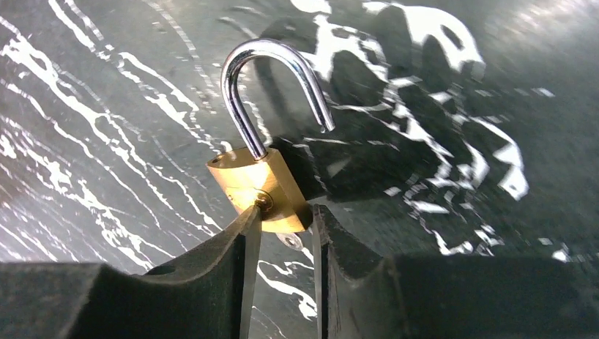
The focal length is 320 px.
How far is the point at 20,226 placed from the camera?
37.8 centimetres

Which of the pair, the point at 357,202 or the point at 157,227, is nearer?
the point at 357,202

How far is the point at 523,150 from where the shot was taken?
4.19 inches

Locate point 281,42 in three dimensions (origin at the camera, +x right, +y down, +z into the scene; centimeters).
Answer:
(-0.6, -4.5, 11.2)

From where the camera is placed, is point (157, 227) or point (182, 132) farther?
point (157, 227)

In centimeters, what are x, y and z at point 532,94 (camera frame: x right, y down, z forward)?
(7.1, -2.3, 9.6)

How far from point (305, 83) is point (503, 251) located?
0.358ft

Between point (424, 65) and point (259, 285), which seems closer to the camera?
point (424, 65)

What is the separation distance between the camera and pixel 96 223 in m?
0.286

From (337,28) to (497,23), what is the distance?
0.047m

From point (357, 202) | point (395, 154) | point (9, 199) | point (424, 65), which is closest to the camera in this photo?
point (424, 65)

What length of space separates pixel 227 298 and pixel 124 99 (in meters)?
0.134

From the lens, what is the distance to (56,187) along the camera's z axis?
0.273 metres

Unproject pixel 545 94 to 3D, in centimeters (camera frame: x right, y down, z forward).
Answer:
(7.5, -2.3, 9.5)

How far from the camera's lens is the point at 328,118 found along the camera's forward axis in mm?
121

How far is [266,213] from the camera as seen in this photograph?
0.506 ft

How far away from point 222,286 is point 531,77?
0.351 feet

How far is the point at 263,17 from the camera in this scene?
11.5cm

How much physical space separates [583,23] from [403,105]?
0.167 feet

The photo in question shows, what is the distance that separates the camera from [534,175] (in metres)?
0.110

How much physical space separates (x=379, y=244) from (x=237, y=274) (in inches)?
3.33

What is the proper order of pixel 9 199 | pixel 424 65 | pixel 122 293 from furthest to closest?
pixel 9 199 → pixel 424 65 → pixel 122 293

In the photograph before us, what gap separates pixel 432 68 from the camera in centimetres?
10.3
